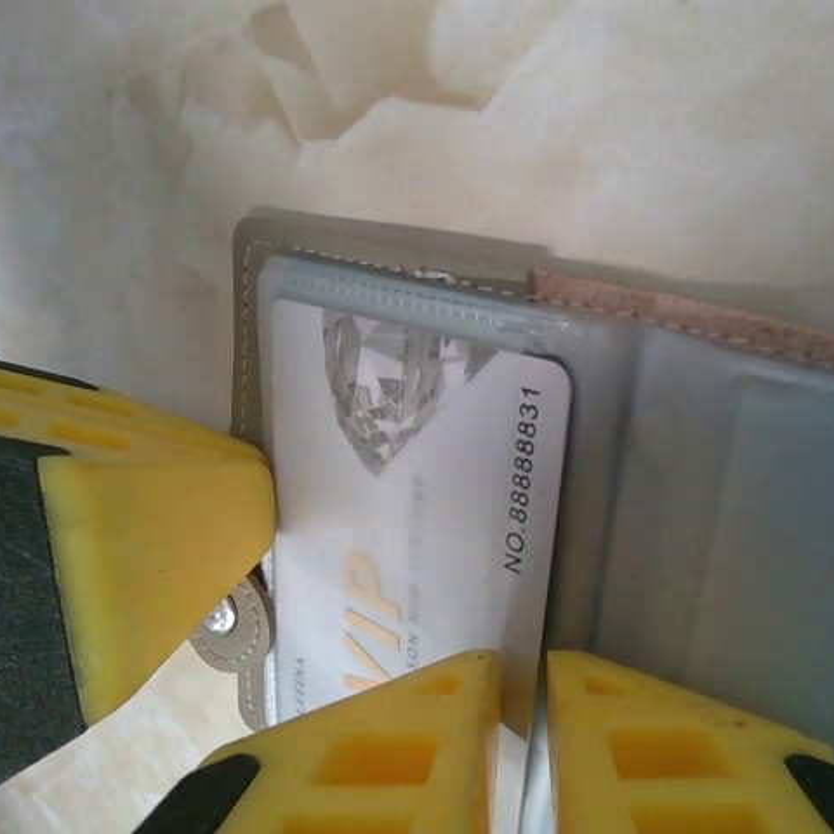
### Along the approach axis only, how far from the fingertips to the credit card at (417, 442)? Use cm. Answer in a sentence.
Projected onto the approach axis, the distance from the fingertips to the credit card at (417, 442) comes to 1.5 cm.

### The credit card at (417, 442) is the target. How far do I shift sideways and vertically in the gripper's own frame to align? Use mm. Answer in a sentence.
To center the credit card at (417, 442) on the tool axis, the gripper moves 14 mm left and 30 mm up.

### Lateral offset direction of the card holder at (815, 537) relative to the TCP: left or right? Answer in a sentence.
The side of the gripper that the card holder at (815, 537) is on is the right.

